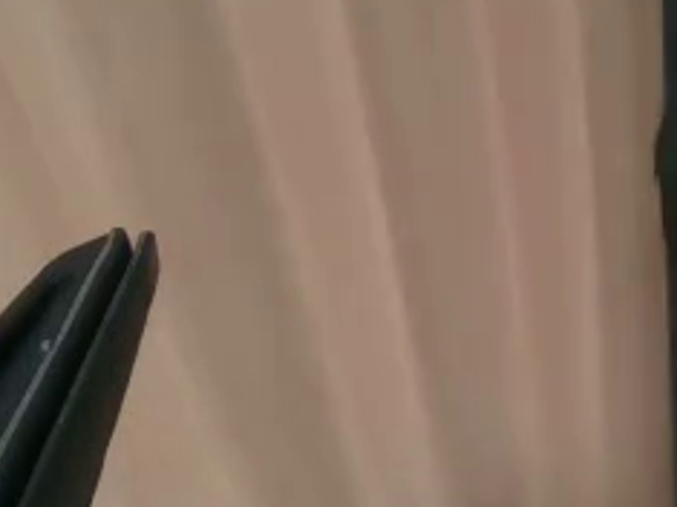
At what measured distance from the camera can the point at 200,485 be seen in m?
1.107

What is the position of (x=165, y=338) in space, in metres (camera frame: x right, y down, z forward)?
(-0.180, 0.090, 0.989)

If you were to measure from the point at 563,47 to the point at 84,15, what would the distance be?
0.395 metres

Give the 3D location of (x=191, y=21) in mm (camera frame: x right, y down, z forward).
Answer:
(-124, -194, 817)

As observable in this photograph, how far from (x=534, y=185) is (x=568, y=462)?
0.335 meters

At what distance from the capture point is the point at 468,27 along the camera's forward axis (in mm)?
773

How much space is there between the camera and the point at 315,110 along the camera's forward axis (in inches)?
31.79

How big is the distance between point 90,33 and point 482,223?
0.377 m

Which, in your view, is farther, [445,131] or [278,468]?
[278,468]

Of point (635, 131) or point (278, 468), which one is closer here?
point (635, 131)

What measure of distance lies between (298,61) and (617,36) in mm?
260

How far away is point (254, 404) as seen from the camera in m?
1.034

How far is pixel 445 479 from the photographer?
3.312 feet

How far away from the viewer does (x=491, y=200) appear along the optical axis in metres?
0.858

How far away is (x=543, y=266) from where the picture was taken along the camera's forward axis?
34.31 inches

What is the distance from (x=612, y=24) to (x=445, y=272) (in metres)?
0.272

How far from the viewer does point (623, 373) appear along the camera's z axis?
2.992 ft

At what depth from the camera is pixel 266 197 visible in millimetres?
900

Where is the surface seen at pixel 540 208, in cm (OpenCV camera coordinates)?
(18.0, -3.9, 84.1)

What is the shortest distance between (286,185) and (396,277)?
0.132 metres
